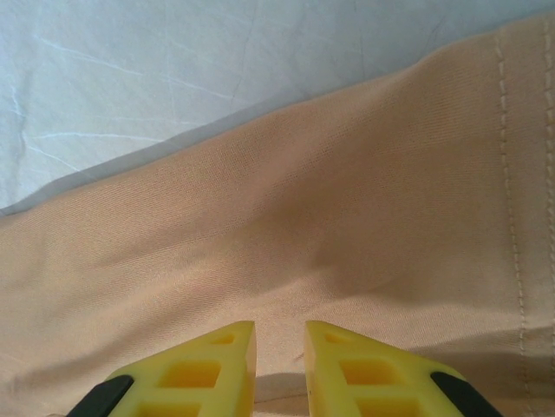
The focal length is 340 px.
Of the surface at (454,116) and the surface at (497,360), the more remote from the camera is the surface at (497,360).
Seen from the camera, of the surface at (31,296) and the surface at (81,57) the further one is the surface at (31,296).
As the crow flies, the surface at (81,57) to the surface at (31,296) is 12 cm.
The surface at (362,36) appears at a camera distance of 7 cm.
